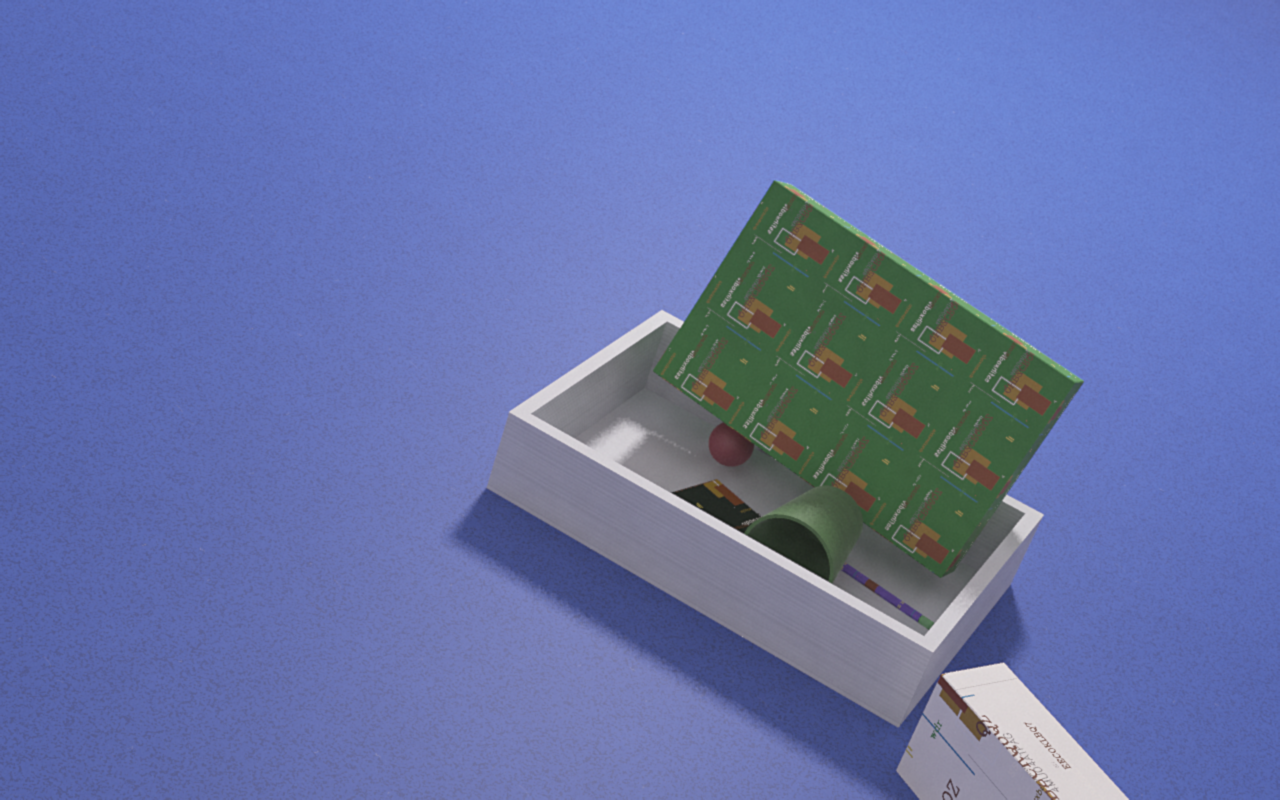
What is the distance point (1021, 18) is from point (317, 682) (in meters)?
1.986

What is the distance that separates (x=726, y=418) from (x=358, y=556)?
0.360 metres

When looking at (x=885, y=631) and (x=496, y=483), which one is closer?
(x=885, y=631)

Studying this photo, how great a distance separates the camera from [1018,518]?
1.733m

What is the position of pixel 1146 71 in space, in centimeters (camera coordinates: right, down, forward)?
(74.1, -48.1, 303.5)

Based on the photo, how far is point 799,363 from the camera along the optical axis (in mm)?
1724

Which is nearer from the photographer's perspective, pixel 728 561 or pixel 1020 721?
pixel 1020 721

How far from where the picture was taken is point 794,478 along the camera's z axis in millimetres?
1810

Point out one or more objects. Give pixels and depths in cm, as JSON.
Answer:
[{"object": "box", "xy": [866, 377], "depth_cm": 170.4}, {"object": "pencil", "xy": [887, 596], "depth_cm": 168.8}]

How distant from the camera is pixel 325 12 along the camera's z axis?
2.373 metres

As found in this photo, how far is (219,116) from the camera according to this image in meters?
2.082

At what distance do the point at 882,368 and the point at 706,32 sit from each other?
1.067 metres

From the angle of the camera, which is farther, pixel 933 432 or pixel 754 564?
pixel 933 432

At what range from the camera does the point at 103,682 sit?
1361 millimetres

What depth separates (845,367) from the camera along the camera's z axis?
5.611 ft

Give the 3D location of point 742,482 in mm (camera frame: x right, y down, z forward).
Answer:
(88, 71, 1781)

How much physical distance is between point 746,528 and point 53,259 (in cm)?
63.7

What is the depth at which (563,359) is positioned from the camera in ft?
6.150
